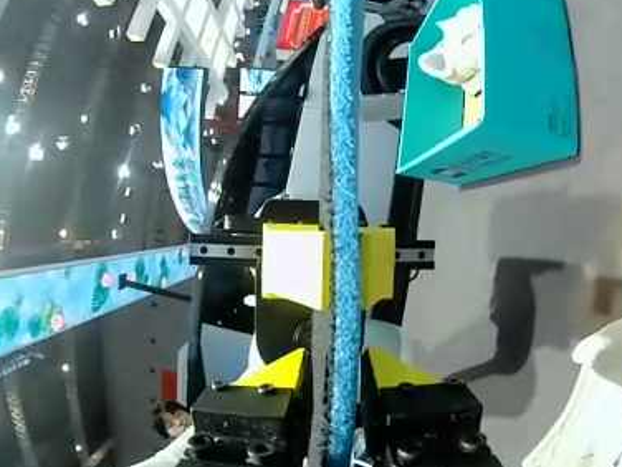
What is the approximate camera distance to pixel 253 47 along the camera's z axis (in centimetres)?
662.3

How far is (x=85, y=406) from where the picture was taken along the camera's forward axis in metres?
5.572

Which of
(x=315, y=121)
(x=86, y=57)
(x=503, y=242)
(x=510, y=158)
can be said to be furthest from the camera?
(x=86, y=57)

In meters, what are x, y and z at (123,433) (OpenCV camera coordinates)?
(-4.371, 4.544, 6.253)

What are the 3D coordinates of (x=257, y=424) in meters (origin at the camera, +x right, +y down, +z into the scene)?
(-0.013, 0.045, 0.073)

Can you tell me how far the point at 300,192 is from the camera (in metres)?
2.548

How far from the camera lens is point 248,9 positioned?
6.516 meters

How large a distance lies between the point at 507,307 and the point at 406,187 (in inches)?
89.85

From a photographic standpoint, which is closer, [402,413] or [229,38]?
[402,413]

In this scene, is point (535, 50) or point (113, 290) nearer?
point (535, 50)

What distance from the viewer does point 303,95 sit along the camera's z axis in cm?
260.1

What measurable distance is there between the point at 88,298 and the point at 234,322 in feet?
15.109

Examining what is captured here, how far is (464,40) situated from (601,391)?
515 millimetres

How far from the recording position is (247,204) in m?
2.850

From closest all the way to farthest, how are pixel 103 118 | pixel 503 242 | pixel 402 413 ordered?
pixel 402 413
pixel 503 242
pixel 103 118

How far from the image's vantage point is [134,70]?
562.9 cm

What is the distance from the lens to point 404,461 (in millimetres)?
63

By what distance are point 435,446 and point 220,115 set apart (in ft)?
23.348

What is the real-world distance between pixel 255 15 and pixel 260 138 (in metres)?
5.574

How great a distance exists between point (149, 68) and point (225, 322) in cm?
565.3

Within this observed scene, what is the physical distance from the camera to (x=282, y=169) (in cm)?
280.9

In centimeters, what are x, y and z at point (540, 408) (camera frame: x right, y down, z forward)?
(26.5, 21.0, 31.1)

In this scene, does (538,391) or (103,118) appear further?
(103,118)
